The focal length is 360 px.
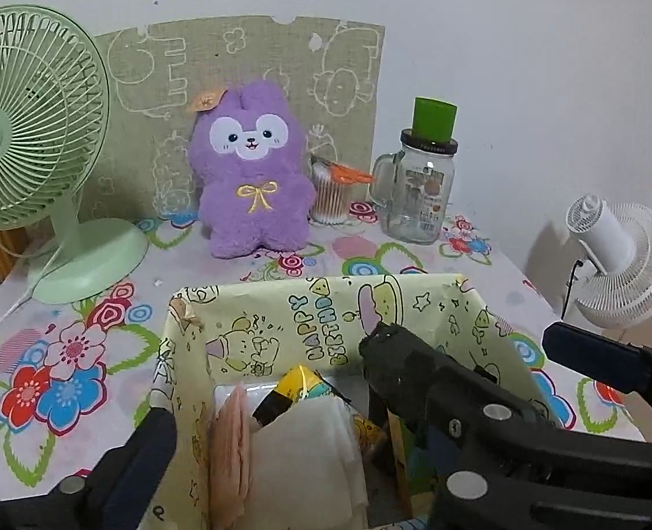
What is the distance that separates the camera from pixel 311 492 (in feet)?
0.44

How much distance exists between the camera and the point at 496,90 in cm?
50.7

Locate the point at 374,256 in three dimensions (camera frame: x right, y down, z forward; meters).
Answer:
(0.058, -0.010, 0.427)

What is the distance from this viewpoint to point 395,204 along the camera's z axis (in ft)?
1.46

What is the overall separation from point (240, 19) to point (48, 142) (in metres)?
0.29

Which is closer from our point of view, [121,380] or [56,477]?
[56,477]

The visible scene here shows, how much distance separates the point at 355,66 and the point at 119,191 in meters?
0.38

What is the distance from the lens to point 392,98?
48.5 cm

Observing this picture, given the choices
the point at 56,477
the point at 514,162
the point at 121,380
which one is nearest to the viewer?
the point at 56,477

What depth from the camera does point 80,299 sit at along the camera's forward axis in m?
0.32

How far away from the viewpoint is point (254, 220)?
15.23 inches

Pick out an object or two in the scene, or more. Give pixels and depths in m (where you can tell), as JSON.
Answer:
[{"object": "yellow paper-covered box", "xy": [337, 310], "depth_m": 0.226}, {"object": "green desk fan", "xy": [7, 143]}, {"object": "purple plush bunny", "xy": [251, 173], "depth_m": 0.377}, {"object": "pink cloth", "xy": [229, 448], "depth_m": 0.170}, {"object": "yellow-black packet", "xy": [289, 392], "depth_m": 0.207}, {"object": "white fan", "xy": [626, 263]}]

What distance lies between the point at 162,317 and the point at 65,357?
0.11 m

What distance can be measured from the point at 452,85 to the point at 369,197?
235 mm

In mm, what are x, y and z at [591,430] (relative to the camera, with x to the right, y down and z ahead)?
(253, 140, 235)

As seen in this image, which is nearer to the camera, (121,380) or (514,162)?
(121,380)

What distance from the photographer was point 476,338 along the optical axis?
8.31 inches

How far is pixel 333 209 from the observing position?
47.8 cm
